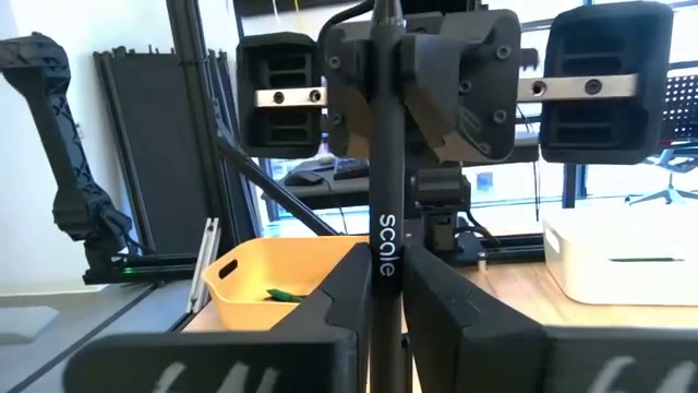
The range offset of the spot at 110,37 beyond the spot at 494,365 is 267.3 cm.
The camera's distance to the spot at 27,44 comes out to 57.4 cm.
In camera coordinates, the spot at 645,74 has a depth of 13.4 cm.
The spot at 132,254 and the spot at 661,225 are 88.1 cm apart.
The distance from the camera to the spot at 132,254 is 66.8 cm.
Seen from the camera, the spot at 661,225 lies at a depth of 49.4 cm.
